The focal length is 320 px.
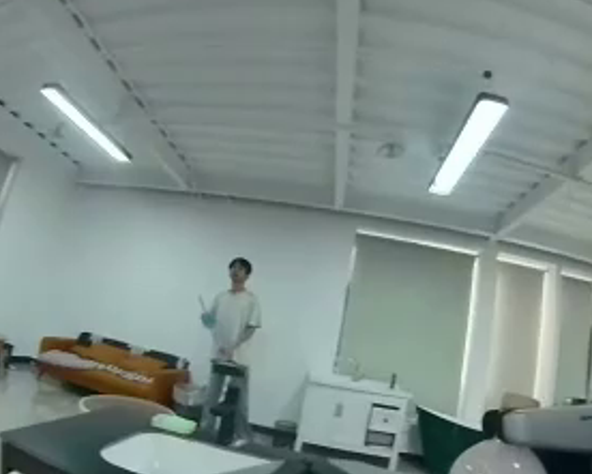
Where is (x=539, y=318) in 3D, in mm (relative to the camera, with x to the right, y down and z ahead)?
(3122, 925, 3449)

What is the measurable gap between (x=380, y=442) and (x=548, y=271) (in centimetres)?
312.6

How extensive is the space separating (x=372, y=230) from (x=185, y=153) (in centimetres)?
240.5

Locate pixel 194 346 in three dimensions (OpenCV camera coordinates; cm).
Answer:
(-124.3, 128.8, 364.8)

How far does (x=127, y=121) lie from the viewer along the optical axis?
9.384ft

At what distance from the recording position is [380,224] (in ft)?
13.104

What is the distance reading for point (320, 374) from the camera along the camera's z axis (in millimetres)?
3389

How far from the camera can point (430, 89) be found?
85.07 inches

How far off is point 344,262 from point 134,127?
268.6 centimetres

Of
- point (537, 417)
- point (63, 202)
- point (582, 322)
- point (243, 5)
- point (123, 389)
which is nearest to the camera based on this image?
point (537, 417)

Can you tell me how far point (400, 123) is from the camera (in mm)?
2577

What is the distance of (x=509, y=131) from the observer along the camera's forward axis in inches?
90.29

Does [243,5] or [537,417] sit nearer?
[537,417]

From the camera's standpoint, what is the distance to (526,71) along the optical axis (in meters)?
1.760

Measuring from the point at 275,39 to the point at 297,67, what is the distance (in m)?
0.266

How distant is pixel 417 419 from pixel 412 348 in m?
0.824

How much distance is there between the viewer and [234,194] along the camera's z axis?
13.251 ft

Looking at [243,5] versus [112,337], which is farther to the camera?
[112,337]

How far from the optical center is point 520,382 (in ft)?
10.520

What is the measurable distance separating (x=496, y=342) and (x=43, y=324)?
612.5 cm

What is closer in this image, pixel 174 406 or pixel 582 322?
pixel 174 406

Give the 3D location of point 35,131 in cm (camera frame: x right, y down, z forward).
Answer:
(-338.3, -151.8, 364.5)

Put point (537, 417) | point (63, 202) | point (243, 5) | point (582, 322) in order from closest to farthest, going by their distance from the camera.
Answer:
point (537, 417) → point (243, 5) → point (582, 322) → point (63, 202)
